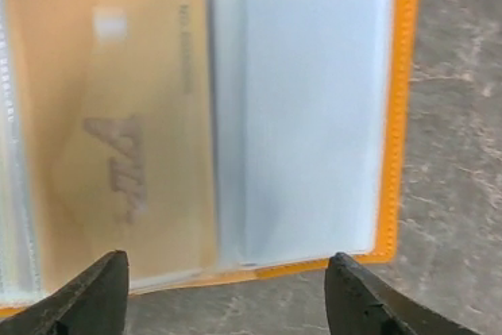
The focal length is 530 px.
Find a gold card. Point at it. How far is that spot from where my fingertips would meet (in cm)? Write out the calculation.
Where the fingertips would meet: at (224, 265), depth ≈ 14.9 cm
Gold card: at (109, 58), depth ≈ 15.4 cm
Forward = object depth - fingertip depth = 15.4 - 14.9 = 0.5 cm
Right of the fingertips ≈ -3.4 cm
Down from the fingertips ≈ -6.0 cm
Total distance = sqrt(forward^2 + right^2 + down^2) = sqrt(0.5^2 + (-3.4)^2 + (-6.0)^2) = 6.9 cm
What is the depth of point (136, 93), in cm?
16.0
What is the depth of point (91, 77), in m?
0.153
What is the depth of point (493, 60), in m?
0.221
